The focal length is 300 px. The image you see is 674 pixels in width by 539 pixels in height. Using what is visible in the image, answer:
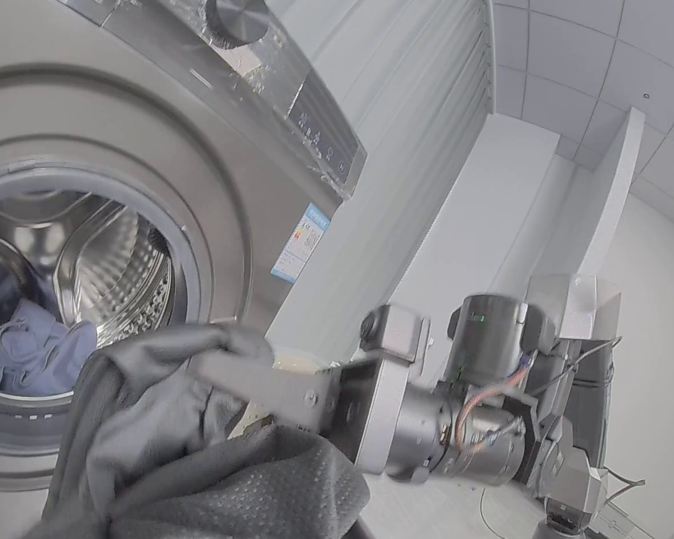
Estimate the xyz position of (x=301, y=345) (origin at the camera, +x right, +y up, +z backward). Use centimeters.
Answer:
(-22.7, -48.6, -186.2)

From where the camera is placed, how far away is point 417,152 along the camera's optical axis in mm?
1892

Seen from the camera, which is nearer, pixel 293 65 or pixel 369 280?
pixel 293 65

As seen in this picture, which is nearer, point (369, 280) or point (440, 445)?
point (440, 445)

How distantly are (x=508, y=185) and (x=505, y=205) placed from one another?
0.659 feet

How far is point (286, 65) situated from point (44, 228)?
0.437 metres

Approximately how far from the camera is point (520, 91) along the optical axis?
236.9 cm

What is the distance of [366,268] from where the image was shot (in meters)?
2.069

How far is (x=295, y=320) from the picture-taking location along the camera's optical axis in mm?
1668

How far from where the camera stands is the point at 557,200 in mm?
2597

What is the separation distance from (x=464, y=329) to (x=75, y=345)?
1.659 feet

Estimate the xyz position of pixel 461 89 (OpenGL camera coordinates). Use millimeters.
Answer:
(916, 1331, -1992)

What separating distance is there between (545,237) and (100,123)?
3.322m

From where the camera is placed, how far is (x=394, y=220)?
205.0 centimetres

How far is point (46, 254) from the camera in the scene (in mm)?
360

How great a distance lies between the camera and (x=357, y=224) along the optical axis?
1709 millimetres

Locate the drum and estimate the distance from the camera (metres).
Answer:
[40,307], 0.351 metres

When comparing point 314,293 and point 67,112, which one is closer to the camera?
point 67,112
